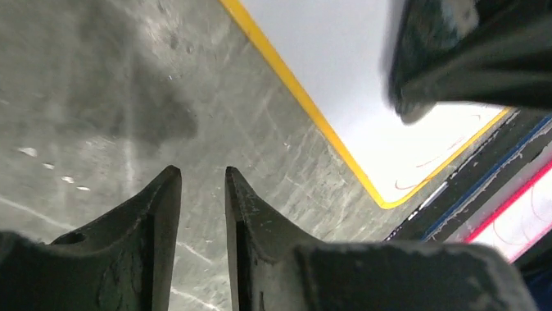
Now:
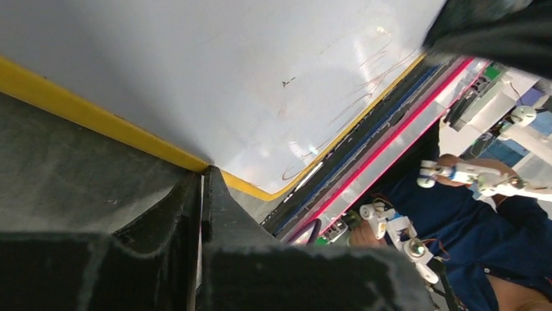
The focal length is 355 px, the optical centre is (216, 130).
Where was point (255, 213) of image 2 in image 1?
[381, 220]
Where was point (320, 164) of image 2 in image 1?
[444, 184]
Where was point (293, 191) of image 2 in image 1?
[418, 209]
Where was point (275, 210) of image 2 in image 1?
[400, 226]
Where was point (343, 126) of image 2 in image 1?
[464, 140]
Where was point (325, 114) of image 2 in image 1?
[443, 118]
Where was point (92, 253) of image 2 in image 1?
on the gripper
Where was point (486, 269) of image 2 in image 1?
out of view
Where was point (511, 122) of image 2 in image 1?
out of view
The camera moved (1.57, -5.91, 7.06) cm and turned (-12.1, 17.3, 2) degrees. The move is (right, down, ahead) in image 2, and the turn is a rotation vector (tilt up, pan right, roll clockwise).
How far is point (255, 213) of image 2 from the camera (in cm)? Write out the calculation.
Same point in image 1: (381, 220)
Lens distortion: small
Corrected for the turn = (381, 220) rotated by (12.1, -17.3, -2) degrees = (262, 135)
Disparity in y = 135 - 213 = -78 px
Pixels from centre = 135 - 130 = 5 px
Depth = (focal length * move down - pixels from centre * move ahead) / disparity = (355 * (-5.91) - 5 * 7.06) / (-78) = (-2098.05 - 35.3) / (-78) = -2133.35 / (-78) = 27.4 cm
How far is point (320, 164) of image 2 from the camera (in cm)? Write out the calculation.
Same point in image 1: (444, 184)
Lens distortion: small
Corrected for the turn = (444, 184) rotated by (12.1, -17.3, -2) degrees = (313, 101)
Disparity in y = 101 - 164 = -63 px
Pixels from centre = 101 - 130 = -29 px
Depth = (focal length * move down - pixels from centre * move ahead) / disparity = (355 * (-5.91) - (-29) * 7.06) / (-63) = (-2098.05 - (-204.74)) / (-63) = -1893.31 / (-63) = 30.1 cm
